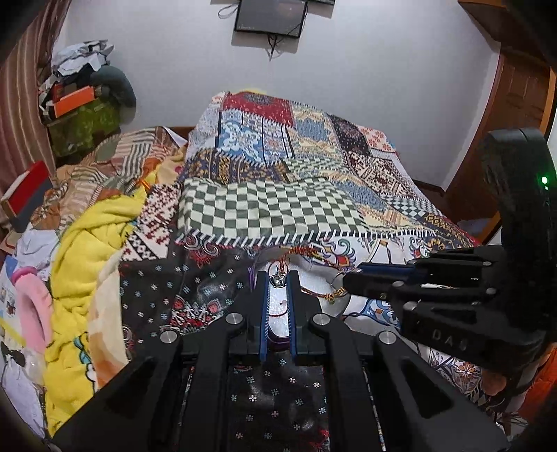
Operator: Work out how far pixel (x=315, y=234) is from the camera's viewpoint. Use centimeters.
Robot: 25.9
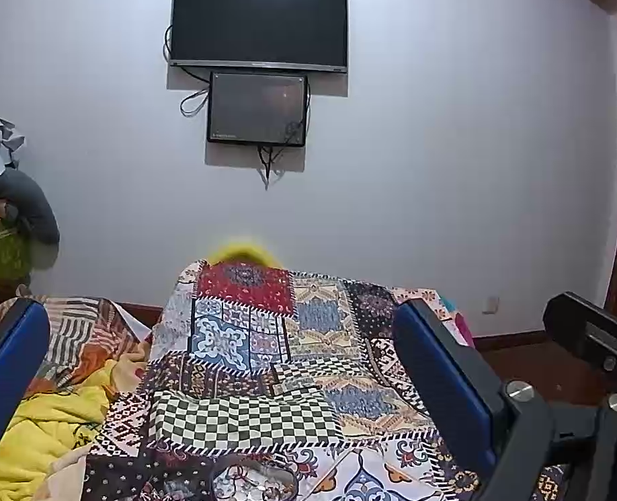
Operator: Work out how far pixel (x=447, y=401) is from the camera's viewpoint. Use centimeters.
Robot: 9.7
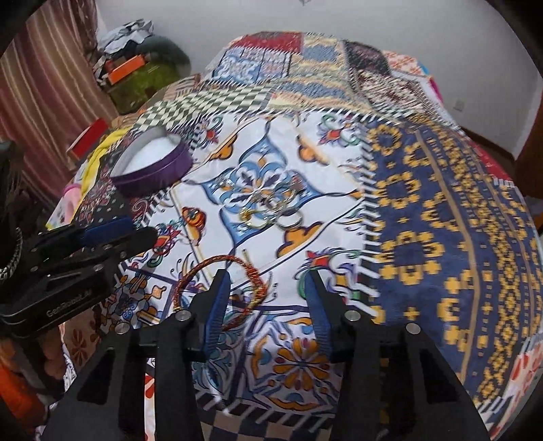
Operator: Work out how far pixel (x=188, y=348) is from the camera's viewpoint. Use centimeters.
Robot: 6.1
